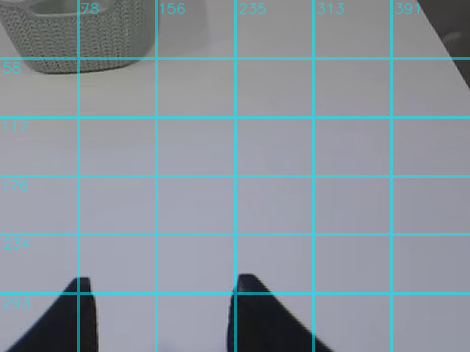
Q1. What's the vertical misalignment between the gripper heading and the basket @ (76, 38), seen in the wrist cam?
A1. up by 7 millimetres

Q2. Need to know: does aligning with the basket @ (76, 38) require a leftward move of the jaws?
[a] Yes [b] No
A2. a

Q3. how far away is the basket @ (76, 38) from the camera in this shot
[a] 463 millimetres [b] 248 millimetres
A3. a

